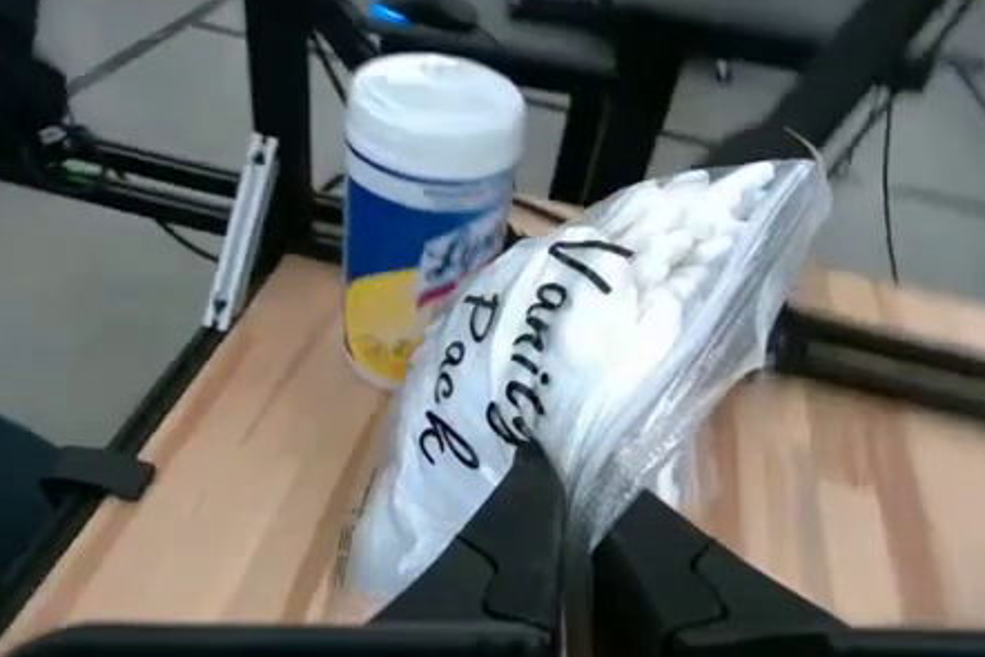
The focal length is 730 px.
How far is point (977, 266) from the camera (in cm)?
241.6
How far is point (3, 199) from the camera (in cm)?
192.0
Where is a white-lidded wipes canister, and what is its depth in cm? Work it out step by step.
Pixel: (424, 208)
Opposite edges: (343, 218), (506, 222)
Size in pixels = √((506 - 343)² + (222 - 218)²) = 163 px
Real size ≈ 9.9 cm
Distance from the camera = focal length × real size / size in pixels = 730 × 9.9 / 163 = 44.3 cm
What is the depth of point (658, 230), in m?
0.11
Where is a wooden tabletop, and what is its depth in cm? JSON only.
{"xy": [852, 475], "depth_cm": 53.1}
